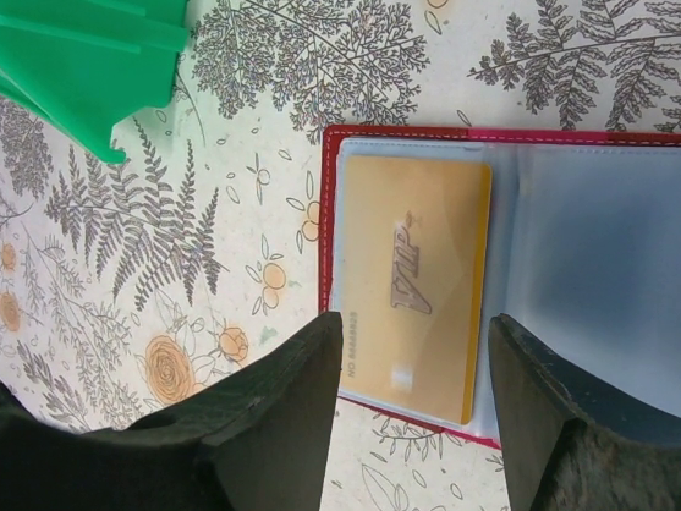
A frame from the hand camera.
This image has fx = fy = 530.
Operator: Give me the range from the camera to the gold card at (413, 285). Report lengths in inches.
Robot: 6.9 in.
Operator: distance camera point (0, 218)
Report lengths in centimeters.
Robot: 38.8 cm.
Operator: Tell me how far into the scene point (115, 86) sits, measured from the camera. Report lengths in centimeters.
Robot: 23.3 cm.
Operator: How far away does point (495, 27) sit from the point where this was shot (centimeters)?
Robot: 15.8 cm.
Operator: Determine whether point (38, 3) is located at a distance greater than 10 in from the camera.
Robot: No.
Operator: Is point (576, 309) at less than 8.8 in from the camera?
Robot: Yes.
